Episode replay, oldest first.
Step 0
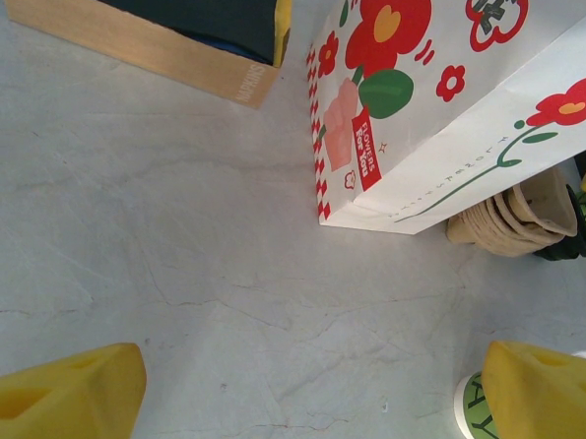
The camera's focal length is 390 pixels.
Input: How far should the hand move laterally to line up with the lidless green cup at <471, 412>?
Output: Measured sideways from the fingers, the position of the lidless green cup at <471, 412> is 13.8 centimeters right.
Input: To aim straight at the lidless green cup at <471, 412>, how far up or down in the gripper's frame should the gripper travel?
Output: Looking through the wrist camera, the vertical separation between the gripper's forward line and the lidless green cup at <471, 412> is 22.2 centimeters down.
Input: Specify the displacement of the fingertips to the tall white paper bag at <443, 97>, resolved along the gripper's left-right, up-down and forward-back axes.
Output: The fingertips will meet the tall white paper bag at <443, 97> after a gripper-frame move of 7.9 centimeters right, 3.6 centimeters up and 16.8 centimeters forward.
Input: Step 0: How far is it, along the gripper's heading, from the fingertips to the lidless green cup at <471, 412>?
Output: Projected onto the approach axis, the distance from the fingertips to the lidless green cup at <471, 412> comes to 15.3 centimeters.
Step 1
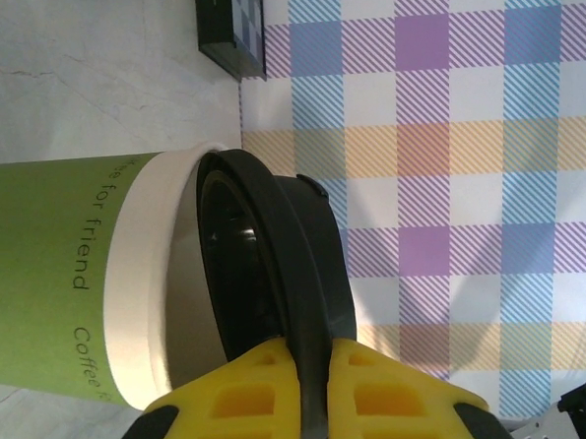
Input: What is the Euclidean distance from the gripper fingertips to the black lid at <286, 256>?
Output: Straight-line range from the fingertips to the black lid at <286, 256>: 3.2 centimeters.
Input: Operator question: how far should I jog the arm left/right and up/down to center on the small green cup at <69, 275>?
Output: The sideways and vertical offset from the gripper's axis to the small green cup at <69, 275> is 5.8 centimeters left and 2.0 centimeters up.
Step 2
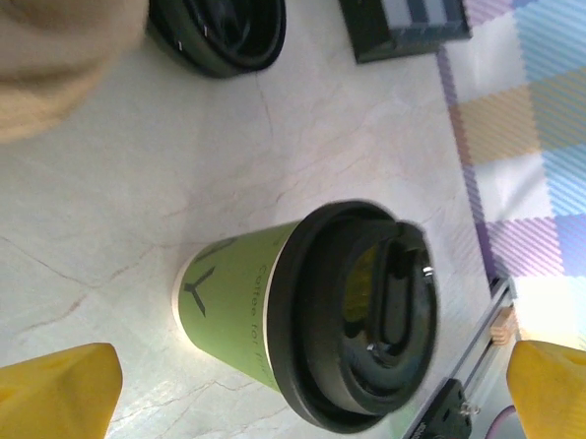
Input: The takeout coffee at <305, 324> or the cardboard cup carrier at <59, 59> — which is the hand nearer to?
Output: In the comparison of the takeout coffee at <305, 324> and the cardboard cup carrier at <59, 59>, the gripper's nearest is the takeout coffee.
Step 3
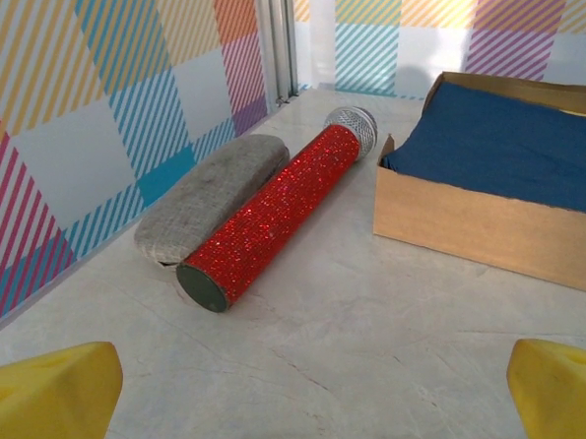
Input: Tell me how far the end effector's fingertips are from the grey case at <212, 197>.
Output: Measured at the fingertips, my distance to the grey case at <212, 197> is 19.5 centimeters.
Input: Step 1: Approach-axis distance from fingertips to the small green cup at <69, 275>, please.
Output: Only counting the approach direction, the small green cup at <69, 275> is forward of the fingertip plane by 0.8 centimeters.
